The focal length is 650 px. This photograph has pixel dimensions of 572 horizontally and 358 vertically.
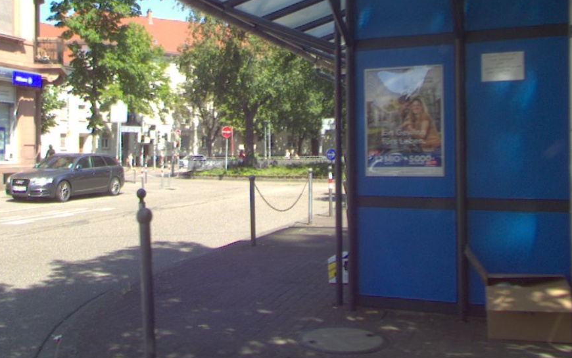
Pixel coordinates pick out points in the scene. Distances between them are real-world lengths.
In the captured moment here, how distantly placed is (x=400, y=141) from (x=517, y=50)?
110 centimetres

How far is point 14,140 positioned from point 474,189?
2176 cm

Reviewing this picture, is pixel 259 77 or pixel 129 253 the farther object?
pixel 259 77

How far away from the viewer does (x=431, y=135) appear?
5.42 meters

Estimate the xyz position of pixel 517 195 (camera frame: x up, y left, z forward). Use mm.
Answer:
(-117, -1761, 5269)

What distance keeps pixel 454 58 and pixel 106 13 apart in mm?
26258

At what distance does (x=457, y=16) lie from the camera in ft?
16.6

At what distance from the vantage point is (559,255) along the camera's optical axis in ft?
17.0

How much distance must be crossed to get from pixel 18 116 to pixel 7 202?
617 centimetres

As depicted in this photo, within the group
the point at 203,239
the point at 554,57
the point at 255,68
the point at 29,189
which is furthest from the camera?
the point at 255,68

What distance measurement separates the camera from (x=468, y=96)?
5.31 meters

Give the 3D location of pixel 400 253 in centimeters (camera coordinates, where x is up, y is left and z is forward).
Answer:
(-58, -92, 552)

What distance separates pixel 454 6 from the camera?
531cm

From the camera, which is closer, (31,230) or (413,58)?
(413,58)

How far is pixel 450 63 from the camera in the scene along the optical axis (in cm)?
536

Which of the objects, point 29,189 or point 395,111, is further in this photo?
point 29,189

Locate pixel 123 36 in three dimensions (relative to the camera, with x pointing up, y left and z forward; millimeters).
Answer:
(6185, 7375, 28257)

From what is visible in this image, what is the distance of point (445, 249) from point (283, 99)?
3227cm

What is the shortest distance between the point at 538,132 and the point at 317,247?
15.4 feet

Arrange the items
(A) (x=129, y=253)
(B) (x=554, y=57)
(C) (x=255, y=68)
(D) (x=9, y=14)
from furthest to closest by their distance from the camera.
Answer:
1. (C) (x=255, y=68)
2. (D) (x=9, y=14)
3. (A) (x=129, y=253)
4. (B) (x=554, y=57)

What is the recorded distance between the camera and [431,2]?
17.6 ft

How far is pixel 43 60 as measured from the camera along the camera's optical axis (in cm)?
2412

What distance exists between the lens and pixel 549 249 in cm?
519
